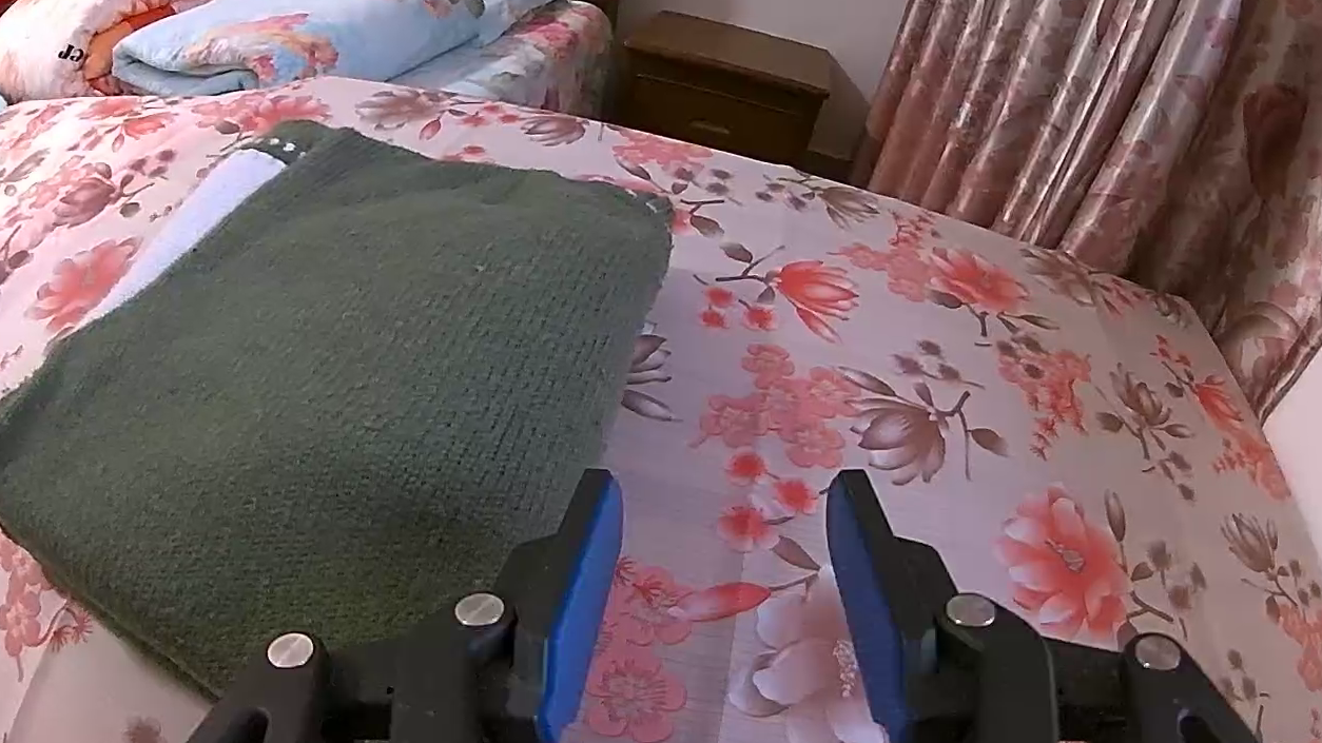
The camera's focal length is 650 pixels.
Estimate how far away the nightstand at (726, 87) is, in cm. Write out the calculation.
True size ≈ 44.5 cm
Edge pixels: (626, 62), (819, 110)
Size in pixels = √((819 − 626)² + (110 − 62)²) = 199 px
Depth = focal length × true size ÷ size in pixels = 650 × 44.5 ÷ 199 = 145.4 cm
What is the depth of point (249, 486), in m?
0.128
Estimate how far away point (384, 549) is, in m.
0.132
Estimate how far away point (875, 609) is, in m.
0.081
